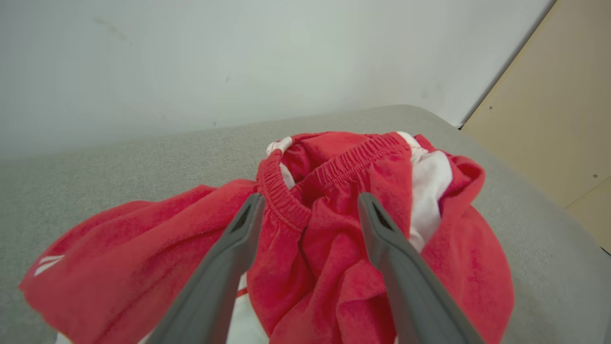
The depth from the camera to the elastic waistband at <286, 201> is 13.7 cm.
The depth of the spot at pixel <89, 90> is 32.6 cm.
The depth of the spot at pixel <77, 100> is 32.5 cm.
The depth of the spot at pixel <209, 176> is 26.0 cm.
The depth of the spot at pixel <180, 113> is 42.1 cm.
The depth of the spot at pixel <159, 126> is 41.5 cm.
